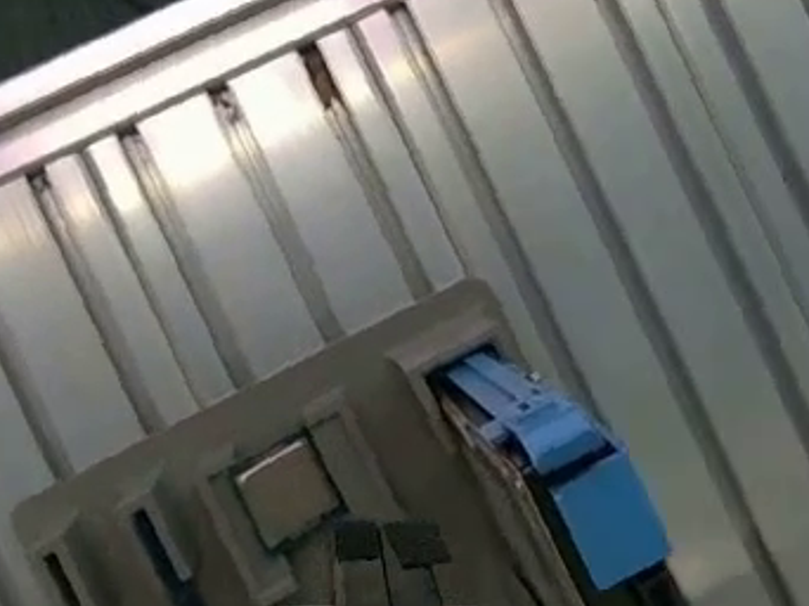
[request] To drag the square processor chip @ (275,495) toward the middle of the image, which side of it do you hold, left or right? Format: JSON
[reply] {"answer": "right"}
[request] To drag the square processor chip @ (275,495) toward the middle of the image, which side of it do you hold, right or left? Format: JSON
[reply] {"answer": "right"}
